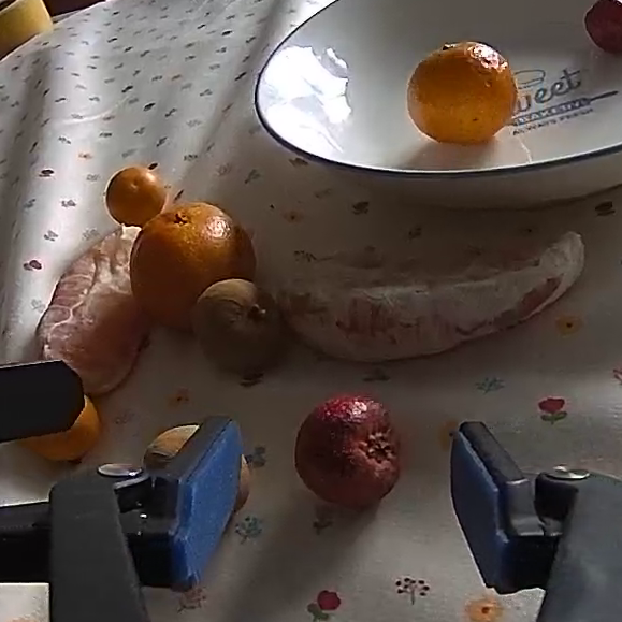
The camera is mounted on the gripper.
The breadth of the dark red fruit at pixel (347,444) is about 1.0 in.
In this photo, of the white bowl and the dark red fruit at pixel (347,444), the one closer to the camera is the dark red fruit.
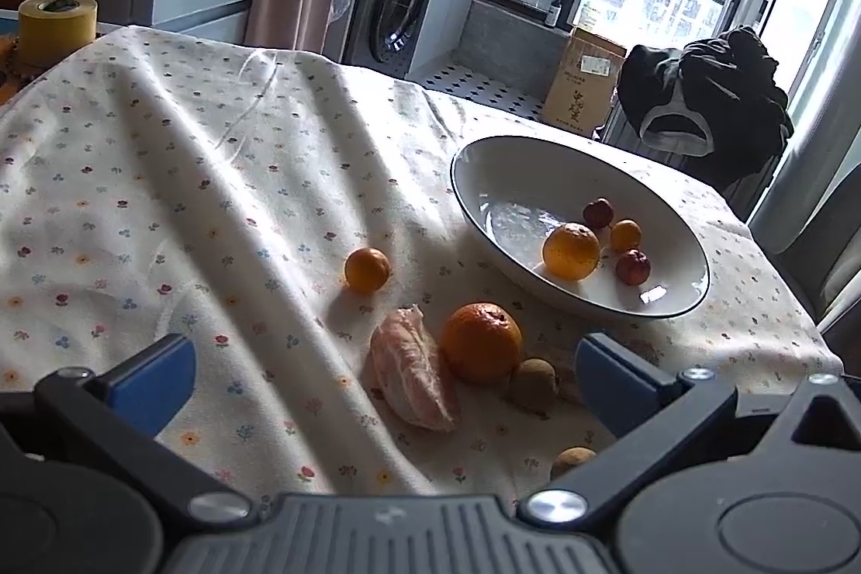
The breadth of the small orange fruit at pixel (482,340) is about 1.6 in.
In this photo, of the bowl and the small orange fruit at pixel (482,340), the one closer to the camera is the small orange fruit.
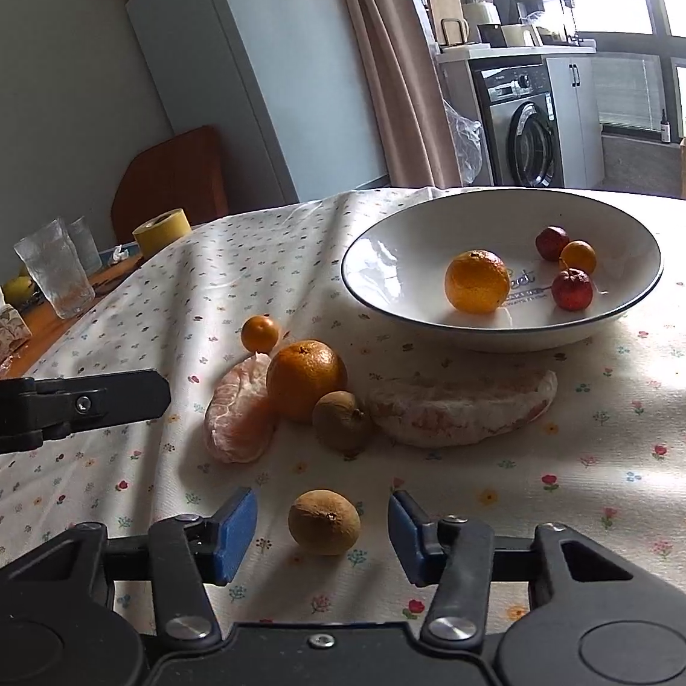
The breadth of the small brown kiwi-like fruit at pixel (323,519) is about 1.1 in.
In this photo, of the small brown kiwi-like fruit at pixel (323,519) and the white refrigerator, the one closer to the camera is the small brown kiwi-like fruit.
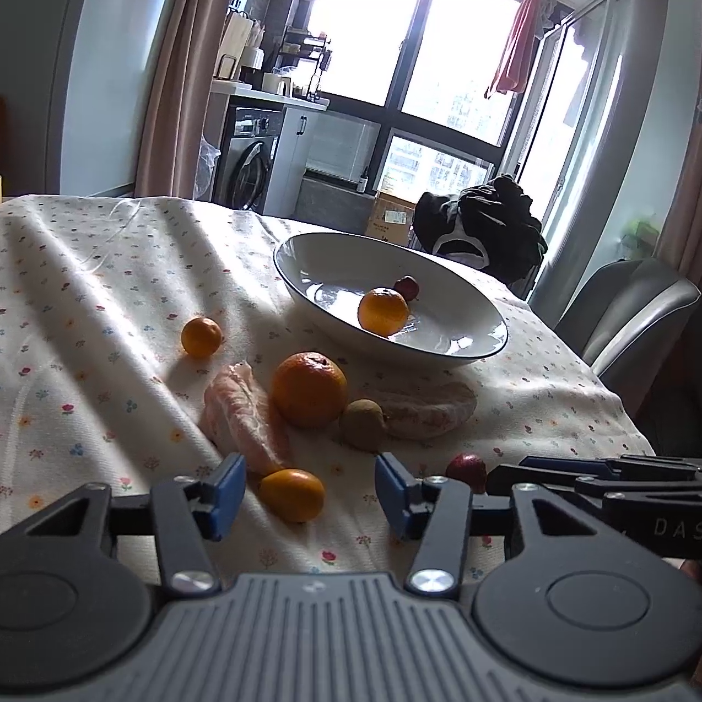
The breadth of the small brown fruit at pixel (361,422) is about 1.0 in.
In this photo, of the small orange fruit at pixel (309,387) and the white bowl, the one closer to the camera is the small orange fruit.
